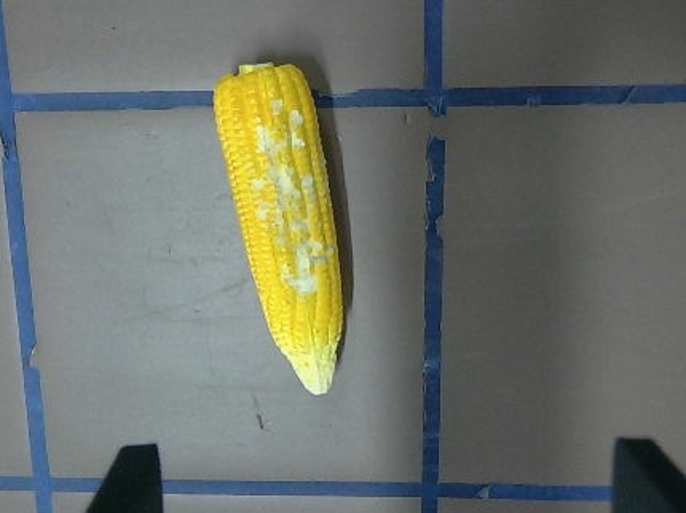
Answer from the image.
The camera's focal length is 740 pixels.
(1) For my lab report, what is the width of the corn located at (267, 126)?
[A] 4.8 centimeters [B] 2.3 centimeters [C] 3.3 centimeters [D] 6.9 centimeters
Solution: [A] 4.8 centimeters
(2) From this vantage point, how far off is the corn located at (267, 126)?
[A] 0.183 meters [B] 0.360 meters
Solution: [B] 0.360 meters
